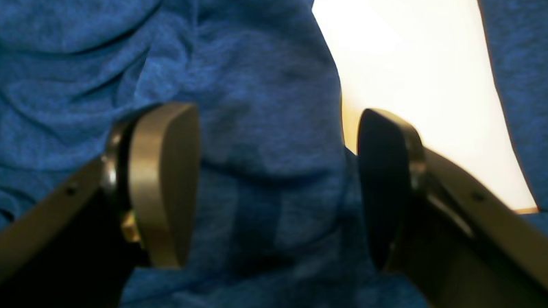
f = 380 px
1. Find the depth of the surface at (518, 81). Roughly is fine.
~18 centimeters
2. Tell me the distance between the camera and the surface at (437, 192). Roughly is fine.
~8 centimeters
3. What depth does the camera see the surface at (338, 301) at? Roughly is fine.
~20 centimeters
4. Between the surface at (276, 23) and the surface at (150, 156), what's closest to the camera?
The surface at (150, 156)
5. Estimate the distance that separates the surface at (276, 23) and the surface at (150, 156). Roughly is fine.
~12 centimeters
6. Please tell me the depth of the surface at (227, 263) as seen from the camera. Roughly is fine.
~20 centimeters
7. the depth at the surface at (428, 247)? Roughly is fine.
~8 centimeters
